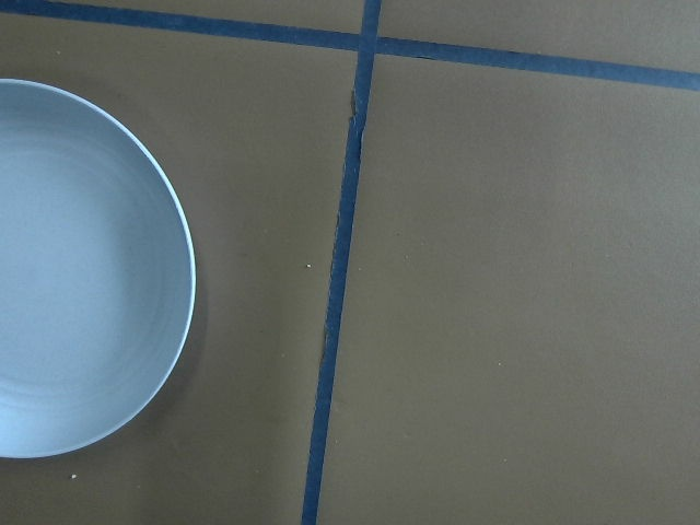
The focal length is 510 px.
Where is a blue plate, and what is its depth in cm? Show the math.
Pixel: (77, 273)
Endpoints: (97, 107), (97, 440)
Span in the image = 440 - 107 = 333 px
True span: about 20.0 cm
Depth = focal length * true span / span in the image = 510 * 20.0 / 333 = 30.6 cm
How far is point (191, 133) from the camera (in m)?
0.316
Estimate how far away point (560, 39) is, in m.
0.305
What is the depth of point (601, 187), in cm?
31.3
